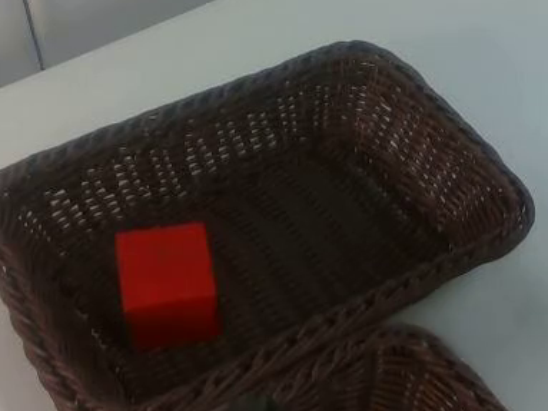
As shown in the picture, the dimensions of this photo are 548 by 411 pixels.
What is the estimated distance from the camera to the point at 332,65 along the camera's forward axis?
23.17 inches

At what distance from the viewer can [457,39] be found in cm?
70.7

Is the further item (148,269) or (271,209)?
(271,209)

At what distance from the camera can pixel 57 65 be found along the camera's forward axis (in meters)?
0.717

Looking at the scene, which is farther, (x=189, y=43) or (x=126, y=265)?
(x=189, y=43)

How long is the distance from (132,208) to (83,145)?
0.054m

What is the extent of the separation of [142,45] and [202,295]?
0.291m

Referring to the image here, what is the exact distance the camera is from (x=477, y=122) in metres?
0.646

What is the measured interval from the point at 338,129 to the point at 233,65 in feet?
0.383

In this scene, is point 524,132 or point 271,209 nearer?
point 271,209

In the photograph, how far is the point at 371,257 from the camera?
0.550 m

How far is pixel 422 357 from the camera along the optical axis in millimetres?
448

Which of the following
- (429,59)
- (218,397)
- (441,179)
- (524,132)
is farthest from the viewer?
(429,59)

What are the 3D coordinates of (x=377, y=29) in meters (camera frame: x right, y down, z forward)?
(0.084, -0.143, 0.712)

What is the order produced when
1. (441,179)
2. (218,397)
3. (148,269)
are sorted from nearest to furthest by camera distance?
(218,397) < (148,269) < (441,179)

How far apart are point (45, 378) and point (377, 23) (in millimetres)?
417

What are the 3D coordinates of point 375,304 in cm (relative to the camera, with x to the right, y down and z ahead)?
(5.4, 5.2, 46.3)

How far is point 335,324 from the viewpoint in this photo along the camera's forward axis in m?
0.456

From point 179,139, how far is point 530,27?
1.085 feet

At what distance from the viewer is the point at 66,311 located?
1.677ft

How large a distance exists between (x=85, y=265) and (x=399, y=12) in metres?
0.348

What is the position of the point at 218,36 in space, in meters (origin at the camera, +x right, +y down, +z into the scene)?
(-0.044, -0.134, 0.702)

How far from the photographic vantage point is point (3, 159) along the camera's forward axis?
0.613 meters
